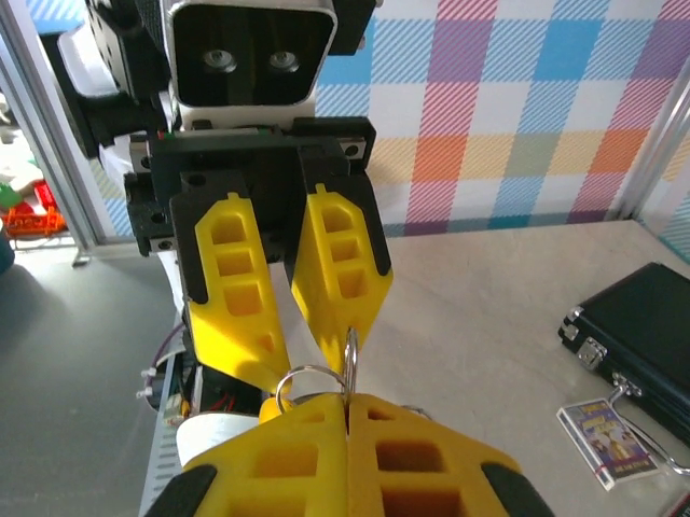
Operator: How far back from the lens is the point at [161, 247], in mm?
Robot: 179 millimeters
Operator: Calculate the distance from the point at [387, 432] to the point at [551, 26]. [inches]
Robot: 28.7 inches
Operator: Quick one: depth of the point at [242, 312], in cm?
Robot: 13.3 centimeters
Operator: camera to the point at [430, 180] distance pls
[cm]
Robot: 75.9 centimeters
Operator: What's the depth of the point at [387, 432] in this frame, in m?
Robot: 0.073 meters
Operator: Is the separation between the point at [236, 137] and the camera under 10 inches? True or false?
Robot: True
